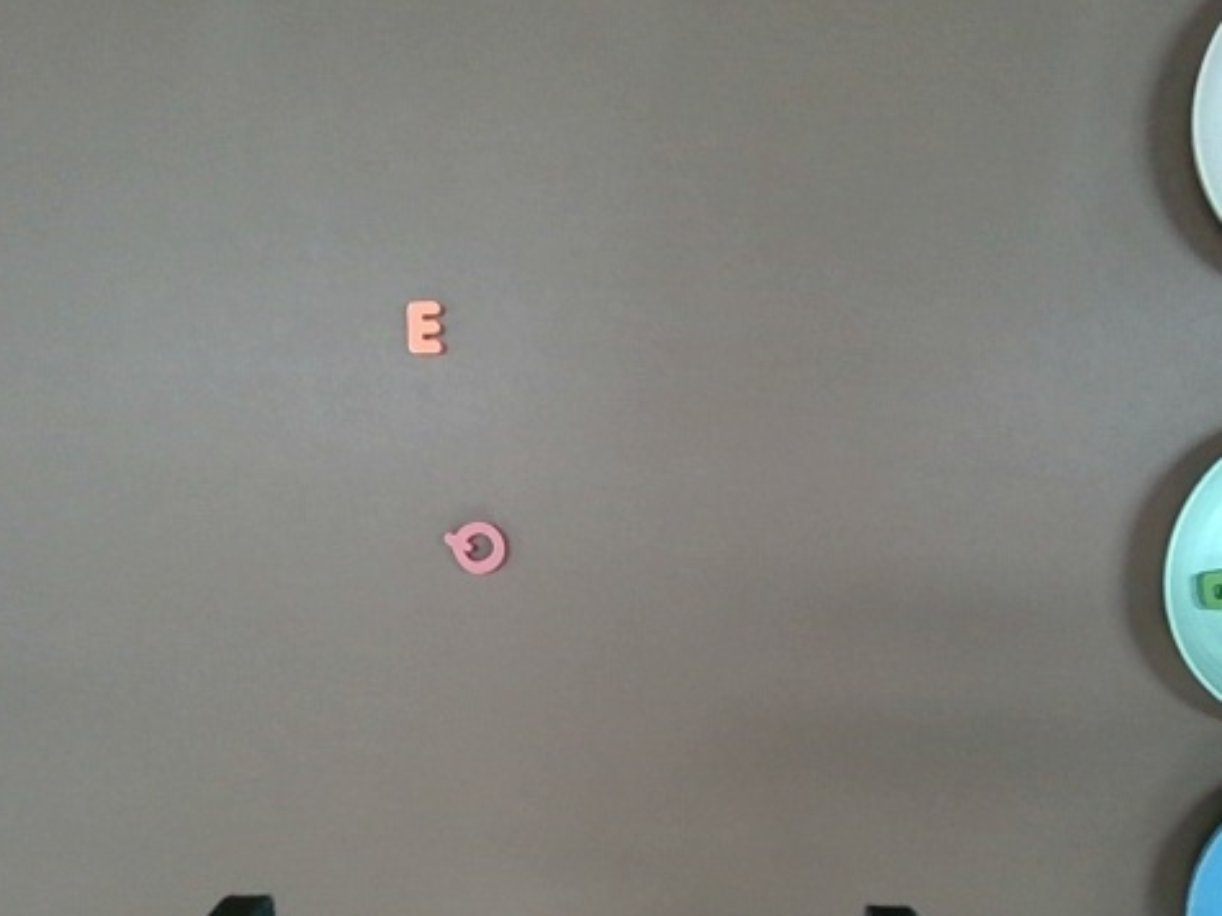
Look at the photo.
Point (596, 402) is 0 millimetres above the table.
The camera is 631 millimetres above the table.
